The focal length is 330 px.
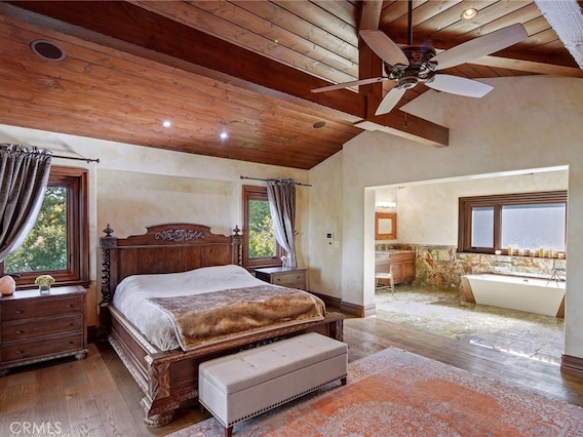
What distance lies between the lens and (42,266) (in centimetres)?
416

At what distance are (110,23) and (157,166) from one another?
123 inches

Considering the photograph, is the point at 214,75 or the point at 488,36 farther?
the point at 214,75

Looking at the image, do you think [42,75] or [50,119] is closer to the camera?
[42,75]

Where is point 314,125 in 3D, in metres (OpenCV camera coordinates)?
(0.36, -1.44, 5.11)

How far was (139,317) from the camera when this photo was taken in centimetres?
323

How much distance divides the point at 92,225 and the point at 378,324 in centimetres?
432

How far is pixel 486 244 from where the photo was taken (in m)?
7.21

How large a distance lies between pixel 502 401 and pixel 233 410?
2.33m

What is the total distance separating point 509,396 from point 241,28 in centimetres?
414

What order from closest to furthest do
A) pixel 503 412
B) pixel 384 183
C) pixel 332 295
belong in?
1. pixel 503 412
2. pixel 384 183
3. pixel 332 295

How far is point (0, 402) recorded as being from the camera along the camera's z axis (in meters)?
2.84

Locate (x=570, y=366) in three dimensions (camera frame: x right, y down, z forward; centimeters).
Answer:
(290, 154, 345)

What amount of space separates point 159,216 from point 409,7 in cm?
413

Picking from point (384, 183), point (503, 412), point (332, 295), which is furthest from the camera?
point (332, 295)

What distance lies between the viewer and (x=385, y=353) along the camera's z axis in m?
3.95

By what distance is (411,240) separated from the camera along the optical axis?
843 cm

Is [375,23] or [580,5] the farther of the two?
[375,23]

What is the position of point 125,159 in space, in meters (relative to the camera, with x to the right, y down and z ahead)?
(-2.31, -0.82, 4.59)

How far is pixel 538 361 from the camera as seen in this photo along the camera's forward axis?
12.3 ft

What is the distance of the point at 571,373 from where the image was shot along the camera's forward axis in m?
3.42

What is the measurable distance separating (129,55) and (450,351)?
474 centimetres

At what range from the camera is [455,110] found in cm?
445
